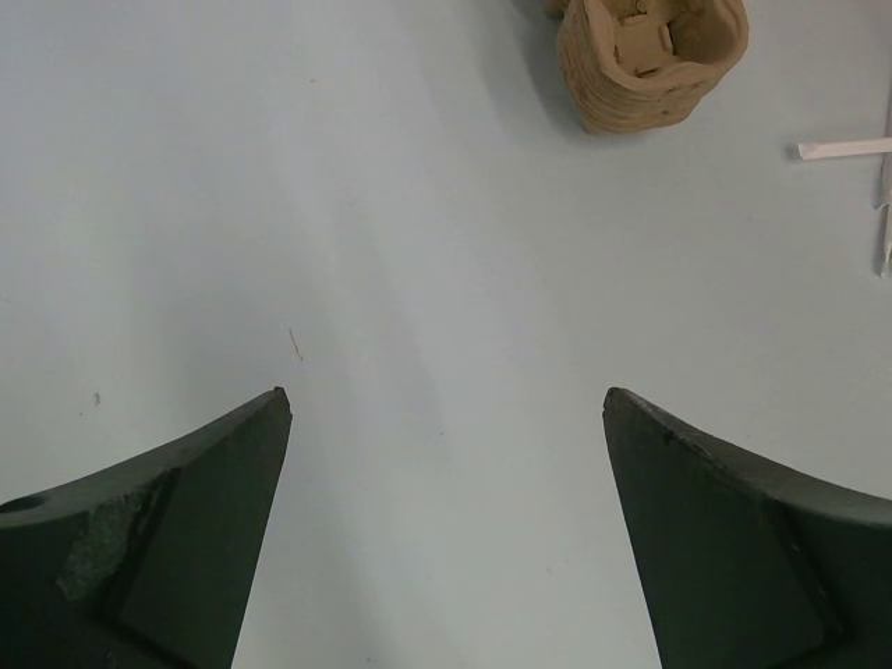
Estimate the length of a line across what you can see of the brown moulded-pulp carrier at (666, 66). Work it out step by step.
Actual size: about 11.1 cm
Edges: (562, 66), (732, 66)
Apparent size = 732 - 562 = 170 px
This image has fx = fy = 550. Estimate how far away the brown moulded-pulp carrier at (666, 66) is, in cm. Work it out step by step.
Distance from the camera = focal length * actual size / apparent size = 550 * 11.1 / 170 = 35.9 cm
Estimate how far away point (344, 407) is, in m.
0.39
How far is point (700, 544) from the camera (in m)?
0.09
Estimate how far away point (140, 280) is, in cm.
38.7
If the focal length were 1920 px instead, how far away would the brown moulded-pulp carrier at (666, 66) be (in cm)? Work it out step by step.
Distance from the camera = focal length * actual size / apparent size = 1920 * 11.1 / 170 = 125.4 cm
